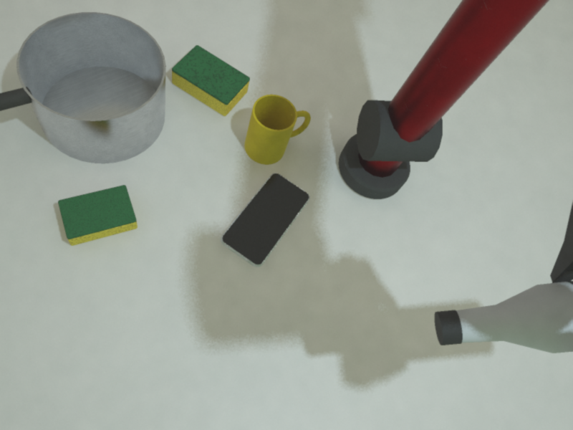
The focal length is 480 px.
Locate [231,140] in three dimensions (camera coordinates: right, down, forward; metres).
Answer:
(-0.093, -0.127, 0.817)

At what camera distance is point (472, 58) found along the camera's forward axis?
0.543 metres

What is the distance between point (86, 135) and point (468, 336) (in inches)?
21.85

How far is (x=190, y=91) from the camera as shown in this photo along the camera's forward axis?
82.8cm

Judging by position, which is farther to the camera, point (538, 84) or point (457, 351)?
point (538, 84)

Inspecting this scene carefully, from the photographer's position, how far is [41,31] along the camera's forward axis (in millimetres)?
699

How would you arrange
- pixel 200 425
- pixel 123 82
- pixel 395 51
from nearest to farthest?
1. pixel 200 425
2. pixel 123 82
3. pixel 395 51

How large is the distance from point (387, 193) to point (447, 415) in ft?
1.147

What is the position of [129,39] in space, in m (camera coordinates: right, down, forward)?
(-0.250, -0.279, 0.763)

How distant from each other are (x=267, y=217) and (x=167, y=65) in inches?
13.38

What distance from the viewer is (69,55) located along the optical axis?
77.4 centimetres

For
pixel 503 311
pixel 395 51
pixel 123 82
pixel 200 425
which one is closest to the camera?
pixel 503 311

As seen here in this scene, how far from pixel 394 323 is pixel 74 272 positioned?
1.553ft

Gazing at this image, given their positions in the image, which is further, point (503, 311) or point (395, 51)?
point (395, 51)

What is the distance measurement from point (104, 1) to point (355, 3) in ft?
1.672

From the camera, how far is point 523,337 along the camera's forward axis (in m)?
0.411

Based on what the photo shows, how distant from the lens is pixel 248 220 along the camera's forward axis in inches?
29.52

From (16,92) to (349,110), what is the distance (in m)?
0.544

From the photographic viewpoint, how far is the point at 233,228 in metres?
0.739

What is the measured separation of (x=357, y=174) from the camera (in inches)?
31.40

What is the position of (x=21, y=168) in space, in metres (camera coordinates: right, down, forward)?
(-0.396, -0.069, 0.718)

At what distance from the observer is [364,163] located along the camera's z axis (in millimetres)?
796

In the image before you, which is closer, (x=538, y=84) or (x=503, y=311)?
(x=503, y=311)
